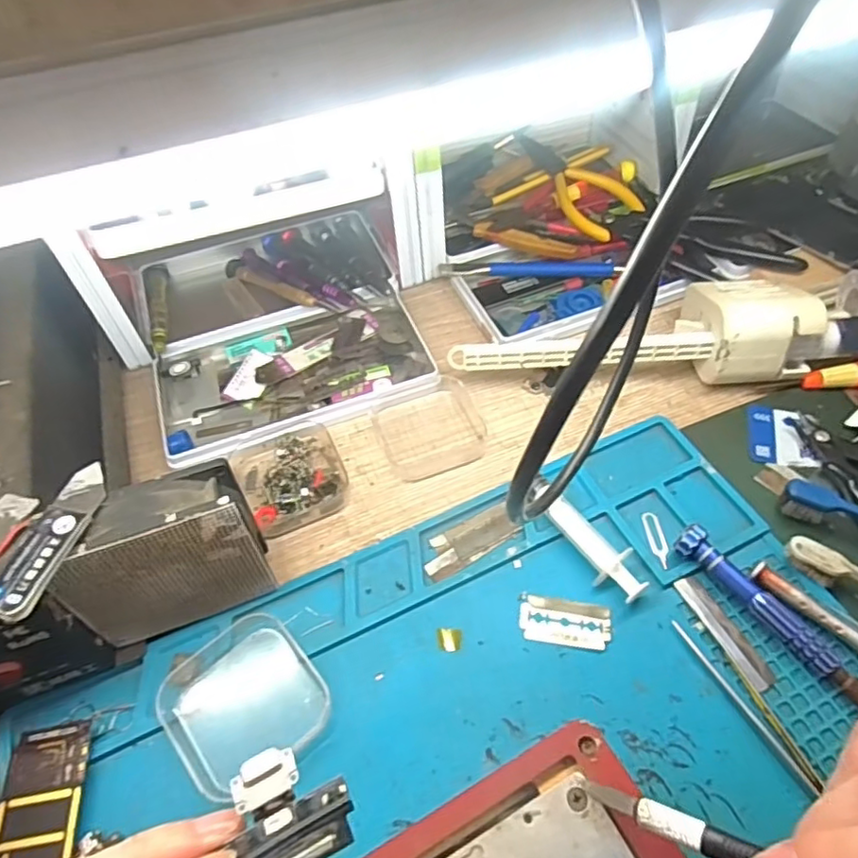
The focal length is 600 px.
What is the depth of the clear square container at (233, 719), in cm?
27.5
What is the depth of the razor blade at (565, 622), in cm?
29.3
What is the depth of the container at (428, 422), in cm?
37.5
